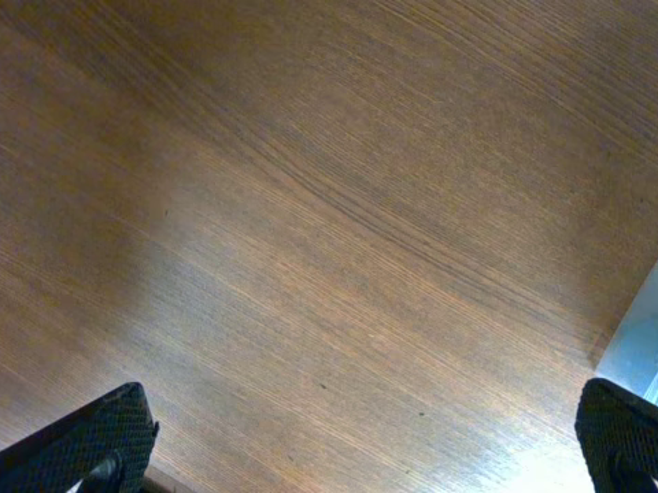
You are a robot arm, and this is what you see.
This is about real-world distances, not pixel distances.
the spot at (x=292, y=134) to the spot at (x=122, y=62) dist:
162 mm.
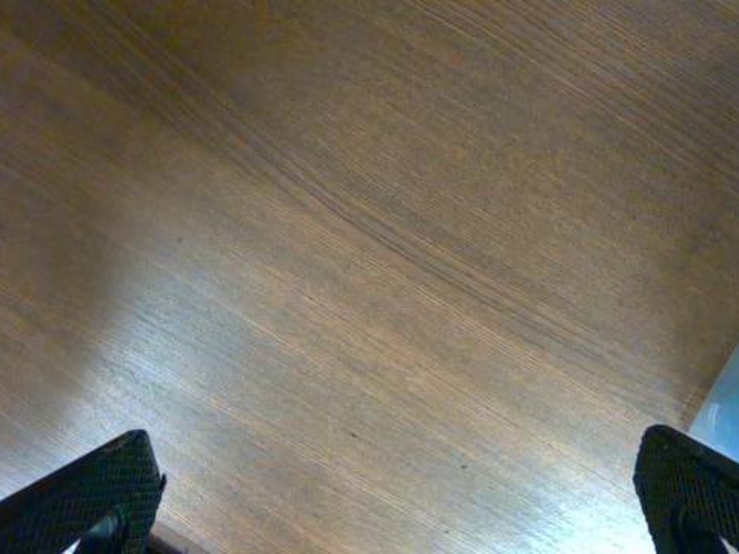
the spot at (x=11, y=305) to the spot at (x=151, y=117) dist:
200 mm.
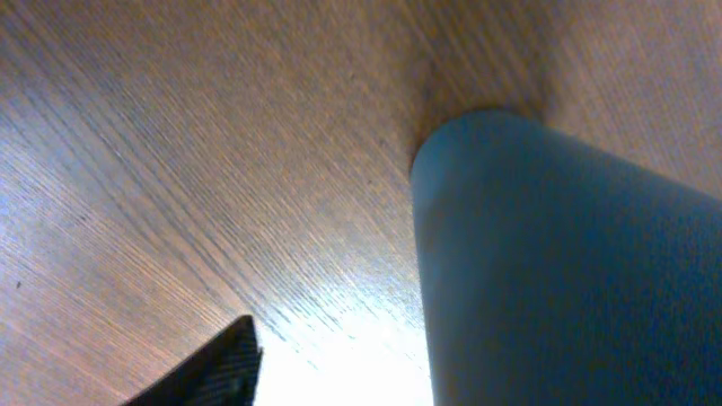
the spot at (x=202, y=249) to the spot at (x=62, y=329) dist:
102 mm.
